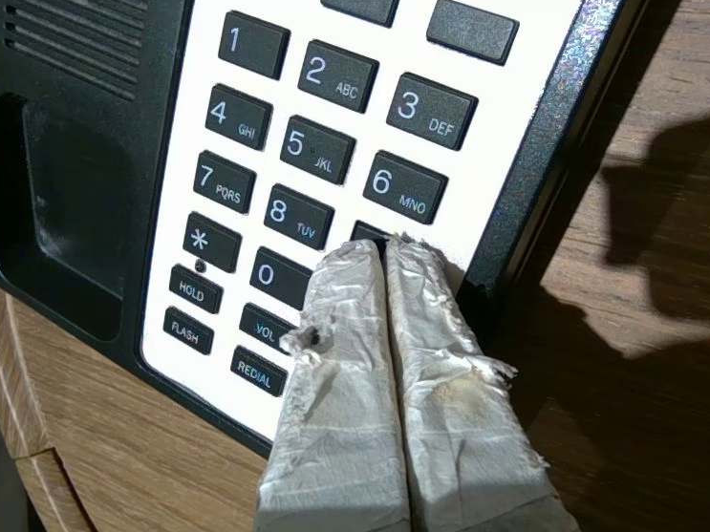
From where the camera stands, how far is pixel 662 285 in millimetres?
140

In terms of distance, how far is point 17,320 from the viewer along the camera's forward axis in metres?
0.221

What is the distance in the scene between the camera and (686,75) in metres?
0.132

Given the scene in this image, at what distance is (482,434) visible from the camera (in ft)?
0.270

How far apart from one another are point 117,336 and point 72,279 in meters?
0.028

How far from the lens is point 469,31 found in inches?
4.44

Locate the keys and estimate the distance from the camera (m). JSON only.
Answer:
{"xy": [306, 156], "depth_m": 0.130}

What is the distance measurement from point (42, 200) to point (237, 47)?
8.6 centimetres

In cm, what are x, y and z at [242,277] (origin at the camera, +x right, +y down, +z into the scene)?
(-2.6, 0.3, 14.4)

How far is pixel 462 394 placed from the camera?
88mm

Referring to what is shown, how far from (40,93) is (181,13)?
0.051 meters

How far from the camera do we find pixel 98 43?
15.1 cm

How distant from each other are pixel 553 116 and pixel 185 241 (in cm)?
8.7

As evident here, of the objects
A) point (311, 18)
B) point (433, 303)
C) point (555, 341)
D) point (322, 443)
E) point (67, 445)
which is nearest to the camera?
point (322, 443)

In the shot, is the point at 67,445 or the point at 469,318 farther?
the point at 67,445

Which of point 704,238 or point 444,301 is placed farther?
point 704,238

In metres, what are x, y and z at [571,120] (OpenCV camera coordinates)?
(0.037, -0.024, 0.108)

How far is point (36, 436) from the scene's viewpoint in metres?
0.228
